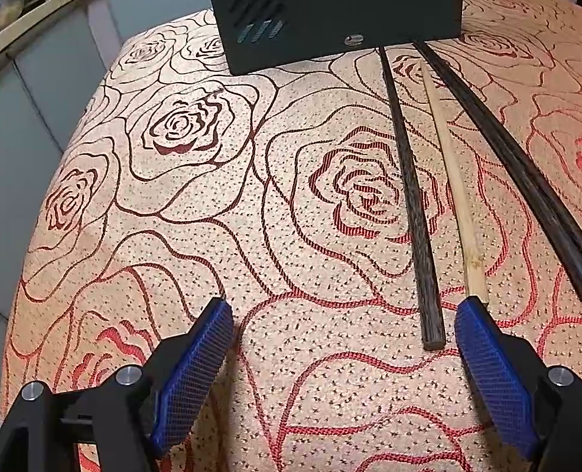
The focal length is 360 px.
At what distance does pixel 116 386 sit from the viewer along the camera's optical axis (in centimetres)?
7.6

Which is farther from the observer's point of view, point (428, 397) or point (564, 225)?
point (564, 225)

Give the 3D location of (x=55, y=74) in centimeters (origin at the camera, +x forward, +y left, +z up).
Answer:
(70.6, 60.9, 38.1)

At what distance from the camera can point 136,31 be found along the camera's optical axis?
0.94m

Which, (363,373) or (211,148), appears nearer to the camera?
(363,373)

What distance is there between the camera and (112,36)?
3.057 ft

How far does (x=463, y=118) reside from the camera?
7.37 inches

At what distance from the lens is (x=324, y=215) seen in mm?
159

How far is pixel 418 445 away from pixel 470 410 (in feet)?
0.07

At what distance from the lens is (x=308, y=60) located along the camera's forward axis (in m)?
0.27

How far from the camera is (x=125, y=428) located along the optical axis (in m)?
0.06

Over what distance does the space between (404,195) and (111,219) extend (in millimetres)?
155

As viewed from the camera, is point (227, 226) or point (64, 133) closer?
point (227, 226)

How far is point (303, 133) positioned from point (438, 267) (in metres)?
0.11

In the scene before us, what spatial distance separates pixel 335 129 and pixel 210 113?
9.3 cm

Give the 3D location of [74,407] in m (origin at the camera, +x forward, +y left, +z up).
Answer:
(0.072, 0.056, -0.043)

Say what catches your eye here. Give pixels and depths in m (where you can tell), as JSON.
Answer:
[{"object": "light bamboo chopstick", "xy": [452, 180], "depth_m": 0.156}, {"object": "single dark chopstick", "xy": [410, 186], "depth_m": 0.158}, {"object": "rose-patterned table", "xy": [165, 233], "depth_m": 0.171}, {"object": "curved kitchen counter", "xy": [18, 30]}]

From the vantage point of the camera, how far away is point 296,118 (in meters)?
0.21
